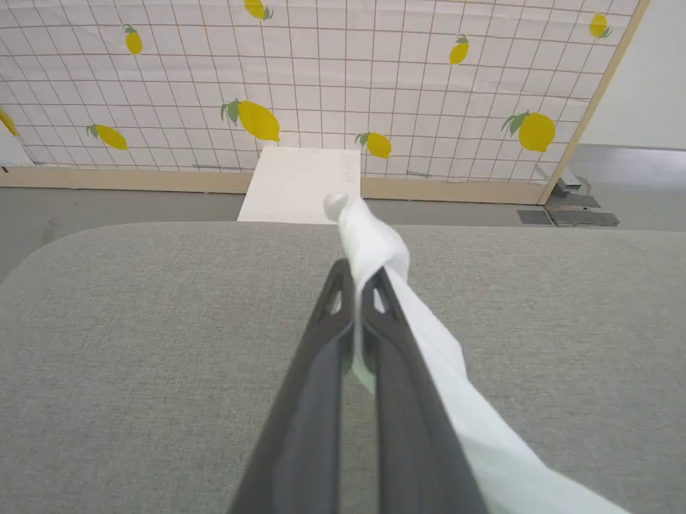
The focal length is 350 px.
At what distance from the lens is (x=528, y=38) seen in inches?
23.14

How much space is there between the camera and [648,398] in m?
0.201

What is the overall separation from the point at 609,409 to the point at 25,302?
1.347ft

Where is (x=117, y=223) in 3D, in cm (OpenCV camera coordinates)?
(-52.5, -8.0, 80.1)

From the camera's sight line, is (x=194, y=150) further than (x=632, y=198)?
No

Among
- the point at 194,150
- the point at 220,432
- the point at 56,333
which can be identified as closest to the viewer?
the point at 220,432

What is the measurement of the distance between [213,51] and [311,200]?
0.328m

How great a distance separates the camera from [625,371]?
21.2 centimetres

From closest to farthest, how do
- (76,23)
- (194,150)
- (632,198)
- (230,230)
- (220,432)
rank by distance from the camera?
(220,432), (230,230), (76,23), (194,150), (632,198)

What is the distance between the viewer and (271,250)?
291mm

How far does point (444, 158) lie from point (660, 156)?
2.602ft

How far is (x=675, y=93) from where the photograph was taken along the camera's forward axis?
0.807 metres

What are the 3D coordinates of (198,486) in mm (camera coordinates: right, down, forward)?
(-73, 116, 176)

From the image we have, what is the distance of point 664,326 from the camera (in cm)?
23.5

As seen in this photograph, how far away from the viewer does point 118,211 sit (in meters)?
0.835

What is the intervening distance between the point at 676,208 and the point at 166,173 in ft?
4.360

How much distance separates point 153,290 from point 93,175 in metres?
0.789

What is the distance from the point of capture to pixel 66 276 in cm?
27.8

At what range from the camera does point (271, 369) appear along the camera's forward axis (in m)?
0.217

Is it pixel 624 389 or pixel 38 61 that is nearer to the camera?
pixel 624 389

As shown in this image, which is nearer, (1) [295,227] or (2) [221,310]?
(2) [221,310]

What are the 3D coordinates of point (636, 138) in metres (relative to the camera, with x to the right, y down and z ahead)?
(0.796, -0.323, 0.905)

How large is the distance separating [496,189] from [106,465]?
871 mm
